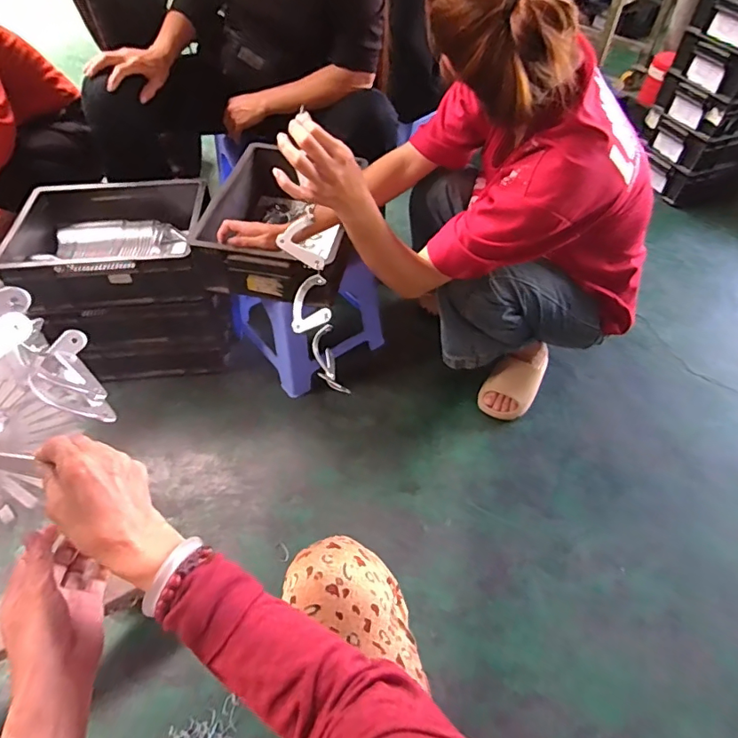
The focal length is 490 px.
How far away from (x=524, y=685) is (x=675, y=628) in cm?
27.8

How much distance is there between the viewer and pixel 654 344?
116.3 cm

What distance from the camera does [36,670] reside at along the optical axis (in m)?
0.369

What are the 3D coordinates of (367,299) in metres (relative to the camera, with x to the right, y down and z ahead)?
(-0.003, -0.154, 1.092)

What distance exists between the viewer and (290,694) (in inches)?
14.18

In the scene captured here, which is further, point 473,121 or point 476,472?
point 476,472

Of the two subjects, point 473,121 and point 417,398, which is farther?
point 417,398

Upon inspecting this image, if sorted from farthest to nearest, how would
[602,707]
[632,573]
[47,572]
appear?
[632,573] → [602,707] → [47,572]

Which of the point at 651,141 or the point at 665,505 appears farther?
the point at 651,141

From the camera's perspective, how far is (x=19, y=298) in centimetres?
40.9

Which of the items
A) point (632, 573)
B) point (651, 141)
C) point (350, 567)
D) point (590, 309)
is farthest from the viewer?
point (651, 141)

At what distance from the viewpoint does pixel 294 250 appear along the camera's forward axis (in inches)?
27.57

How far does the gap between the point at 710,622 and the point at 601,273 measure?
2.036 feet

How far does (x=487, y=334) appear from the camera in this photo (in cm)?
92.5

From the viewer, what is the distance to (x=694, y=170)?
4.755ft

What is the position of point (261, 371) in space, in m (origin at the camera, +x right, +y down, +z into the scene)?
(-0.246, 0.006, 1.143)

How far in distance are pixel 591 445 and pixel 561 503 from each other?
0.544 ft

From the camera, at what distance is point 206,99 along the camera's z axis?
126.1cm

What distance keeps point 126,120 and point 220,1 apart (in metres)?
0.345

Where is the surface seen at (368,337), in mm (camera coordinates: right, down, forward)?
(-1, -73, 1148)

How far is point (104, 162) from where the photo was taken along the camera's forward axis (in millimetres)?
1202

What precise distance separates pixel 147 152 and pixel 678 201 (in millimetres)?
1562

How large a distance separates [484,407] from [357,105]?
0.687m
